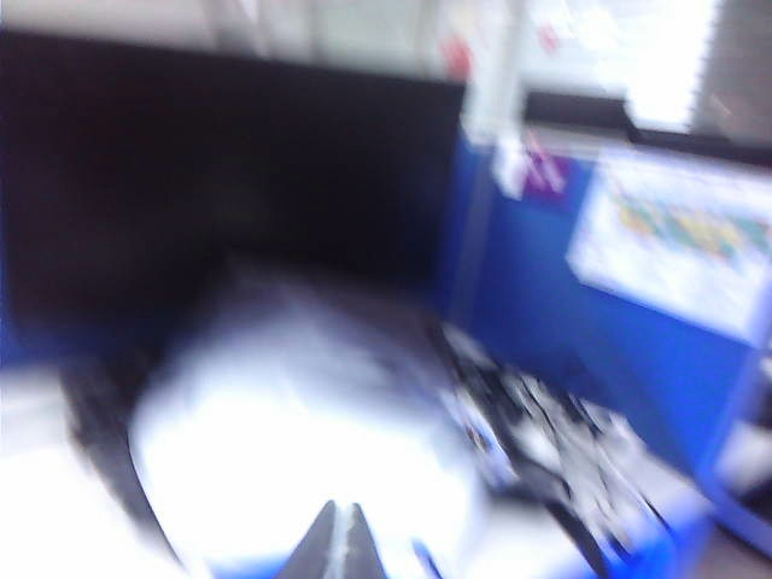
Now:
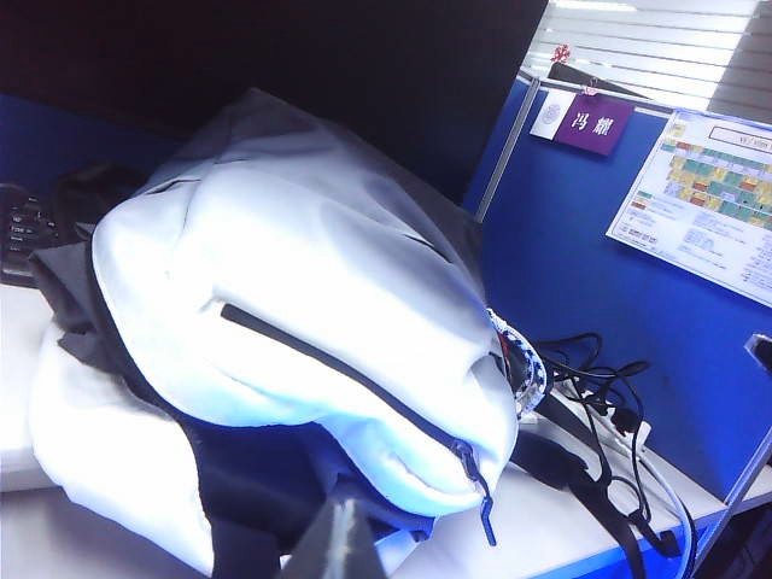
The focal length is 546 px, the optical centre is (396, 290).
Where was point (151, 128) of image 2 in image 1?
[160, 299]
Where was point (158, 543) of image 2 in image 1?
out of view
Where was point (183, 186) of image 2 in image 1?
[184, 378]
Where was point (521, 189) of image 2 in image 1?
[493, 221]
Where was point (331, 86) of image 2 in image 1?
[290, 222]
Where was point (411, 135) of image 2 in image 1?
[369, 232]
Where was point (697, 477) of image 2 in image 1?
[675, 466]
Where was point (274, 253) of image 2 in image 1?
[252, 423]
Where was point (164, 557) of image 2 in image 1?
out of view
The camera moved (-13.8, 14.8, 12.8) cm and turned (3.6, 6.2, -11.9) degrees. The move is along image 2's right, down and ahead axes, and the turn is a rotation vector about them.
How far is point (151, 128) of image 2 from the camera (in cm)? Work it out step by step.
In image 1: (160, 299)
Lens distortion: small
With the camera's turn undone = (160, 299) rotated by (-3.6, -6.2, 11.9) degrees = (86, 277)
Parallax in y = 277 - 128 = 149 px
Pixels from centre = 277 - 290 = -13 px
Depth = (focal length × move down - pixels from centre × move ahead) / parallax = (546 × 14.8 - (-13) × 12.8) / 149 = (8080.8 - (-166.4)) / 149 = 8247.2 / 149 = 55.4 cm
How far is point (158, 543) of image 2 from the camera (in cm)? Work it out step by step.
In image 1: out of view, so can't triangulate
Depth by eye ≈ 26.9 cm
